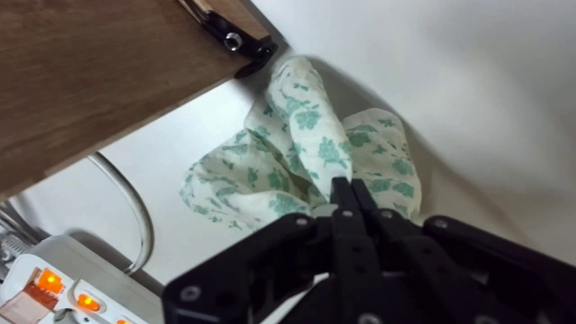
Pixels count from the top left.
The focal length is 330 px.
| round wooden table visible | No. |
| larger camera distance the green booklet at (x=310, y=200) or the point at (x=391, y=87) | Green booklet not found. |
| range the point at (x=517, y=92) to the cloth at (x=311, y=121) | 6.8 inches. |
